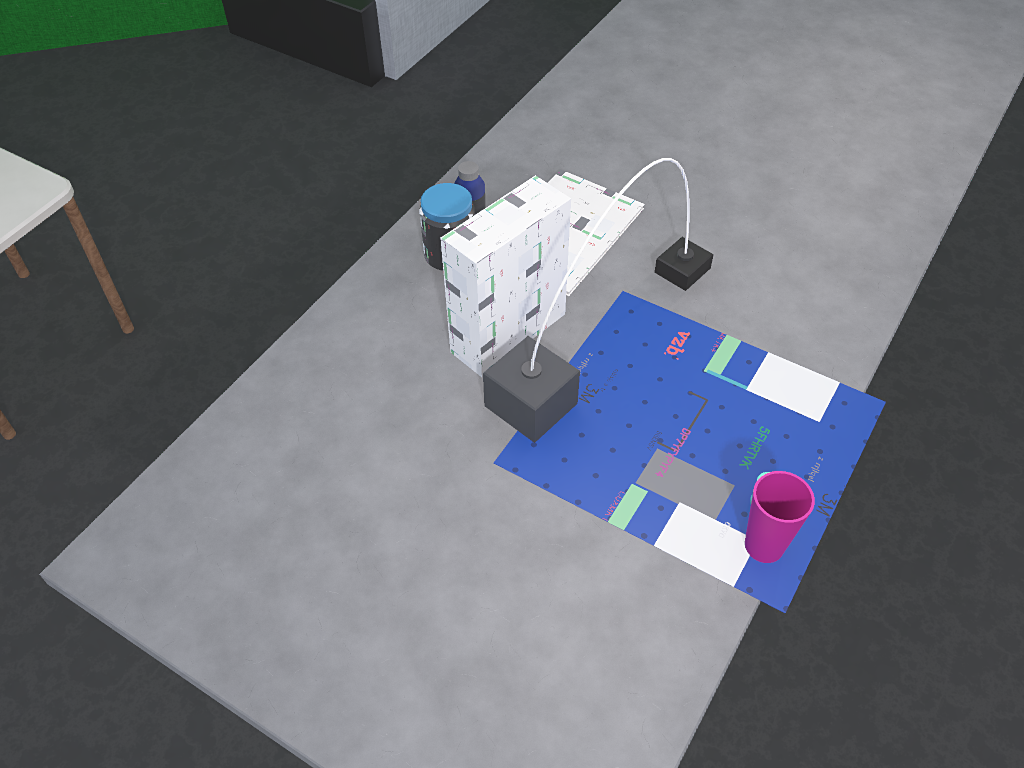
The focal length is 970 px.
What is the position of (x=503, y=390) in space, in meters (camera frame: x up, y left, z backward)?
(-0.008, 0.011, -1.232)

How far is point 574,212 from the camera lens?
1.52m

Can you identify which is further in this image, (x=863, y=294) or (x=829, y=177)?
(x=829, y=177)

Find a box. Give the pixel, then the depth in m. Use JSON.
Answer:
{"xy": [506, 272], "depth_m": 1.222}

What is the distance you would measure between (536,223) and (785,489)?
17.18 inches

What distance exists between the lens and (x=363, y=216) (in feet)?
8.92

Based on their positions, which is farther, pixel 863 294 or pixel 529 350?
pixel 863 294

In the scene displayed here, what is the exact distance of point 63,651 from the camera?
76.07 inches

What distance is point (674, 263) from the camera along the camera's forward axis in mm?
1419

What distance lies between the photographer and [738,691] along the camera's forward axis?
1873mm

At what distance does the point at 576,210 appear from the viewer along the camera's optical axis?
1.53 m

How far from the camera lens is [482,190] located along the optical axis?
145.9 cm

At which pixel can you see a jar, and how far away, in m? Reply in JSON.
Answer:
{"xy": [442, 217], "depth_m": 1.372}

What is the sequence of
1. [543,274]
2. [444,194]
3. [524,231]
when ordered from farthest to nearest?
[444,194] > [543,274] > [524,231]

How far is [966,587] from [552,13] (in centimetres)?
230.8

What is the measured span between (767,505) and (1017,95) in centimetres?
252.1

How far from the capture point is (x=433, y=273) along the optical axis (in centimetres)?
145.6

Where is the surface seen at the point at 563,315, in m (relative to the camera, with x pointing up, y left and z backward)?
(0.098, -0.074, -1.401)

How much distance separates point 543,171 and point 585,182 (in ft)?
0.26
